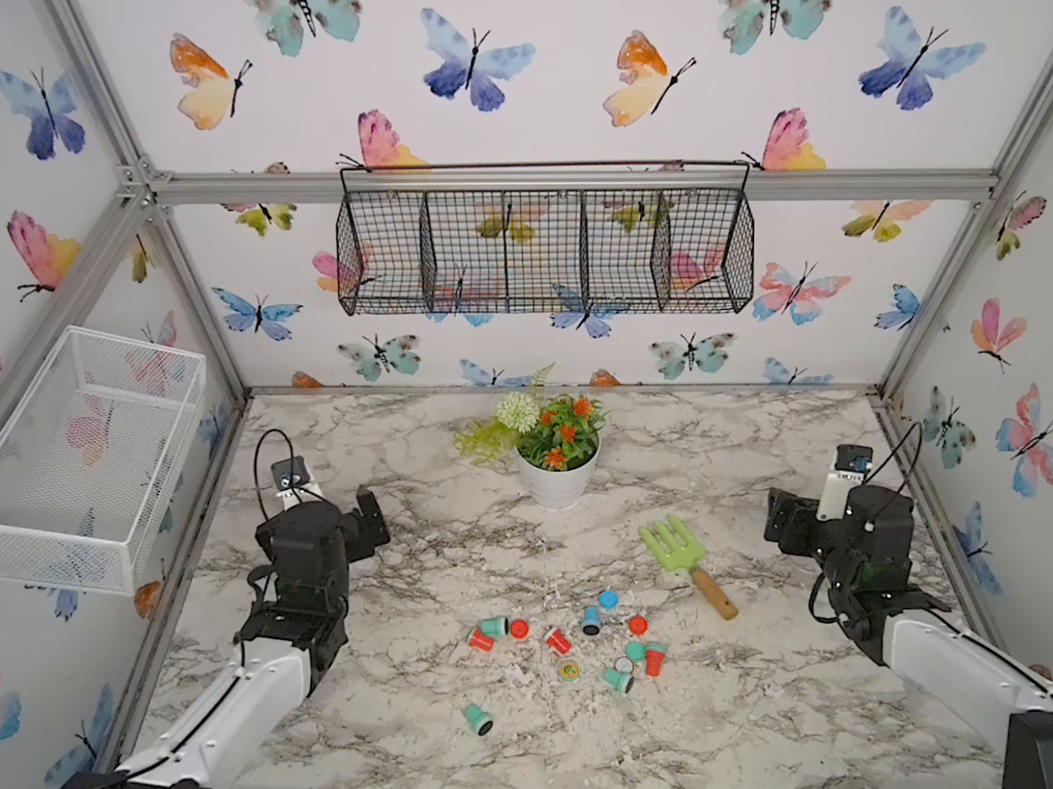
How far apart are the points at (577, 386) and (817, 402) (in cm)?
42.6
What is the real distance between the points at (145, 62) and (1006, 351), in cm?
121.1
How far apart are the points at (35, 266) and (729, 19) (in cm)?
86.6
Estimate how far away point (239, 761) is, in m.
0.508
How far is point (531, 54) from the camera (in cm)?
84.9
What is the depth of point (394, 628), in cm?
95.0
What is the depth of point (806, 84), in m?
0.875
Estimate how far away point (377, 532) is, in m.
0.813
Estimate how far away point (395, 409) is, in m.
1.213
